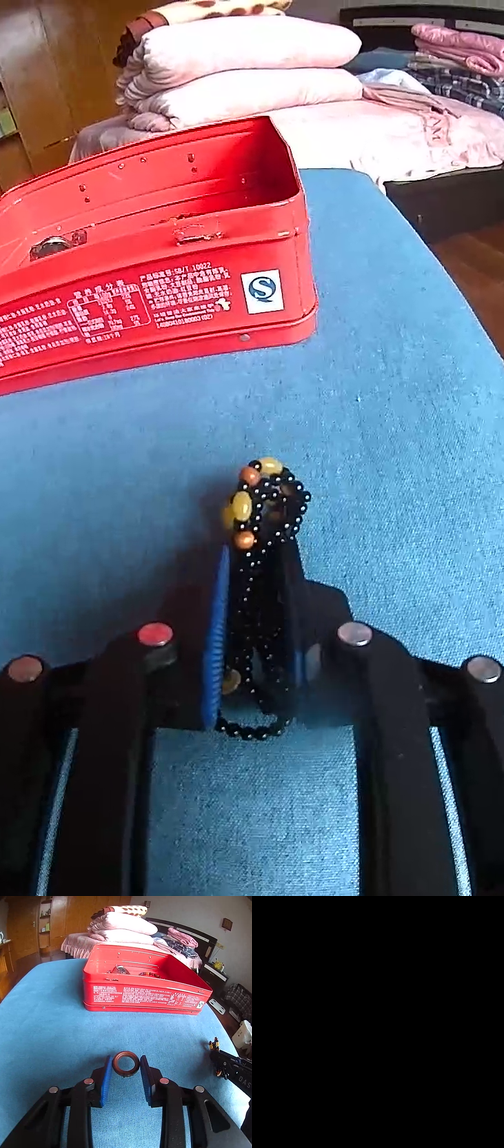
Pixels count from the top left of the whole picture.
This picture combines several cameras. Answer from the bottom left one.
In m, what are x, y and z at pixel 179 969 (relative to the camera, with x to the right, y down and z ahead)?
(0.157, -0.155, 0.301)

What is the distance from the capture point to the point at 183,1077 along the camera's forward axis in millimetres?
133

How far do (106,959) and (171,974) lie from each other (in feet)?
0.685

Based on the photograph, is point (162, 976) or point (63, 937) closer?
point (162, 976)

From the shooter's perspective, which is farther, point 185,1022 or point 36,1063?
point 185,1022

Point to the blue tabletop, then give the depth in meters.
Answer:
(48, 1031), 0.150 meters

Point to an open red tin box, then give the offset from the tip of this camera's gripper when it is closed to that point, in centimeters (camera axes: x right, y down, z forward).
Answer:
[145, 993], offset (3.1, -8.6, 5.0)

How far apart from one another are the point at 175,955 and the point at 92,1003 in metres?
1.433

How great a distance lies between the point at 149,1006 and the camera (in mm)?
202

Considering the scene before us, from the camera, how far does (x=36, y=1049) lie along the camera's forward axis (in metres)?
0.127

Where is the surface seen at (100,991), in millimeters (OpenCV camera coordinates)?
(-37, -44, 167)

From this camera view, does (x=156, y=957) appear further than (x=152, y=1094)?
Yes

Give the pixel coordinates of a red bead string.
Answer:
(149, 974)

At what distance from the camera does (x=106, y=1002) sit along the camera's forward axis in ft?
0.602

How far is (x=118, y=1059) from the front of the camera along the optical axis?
0.400 ft

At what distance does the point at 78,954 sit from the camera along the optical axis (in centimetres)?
119.7

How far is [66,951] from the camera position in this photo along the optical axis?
1.536 m

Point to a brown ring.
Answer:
[126, 1066]

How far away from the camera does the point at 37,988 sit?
222mm

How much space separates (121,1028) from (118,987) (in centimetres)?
5.9

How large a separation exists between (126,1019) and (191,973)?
218 mm
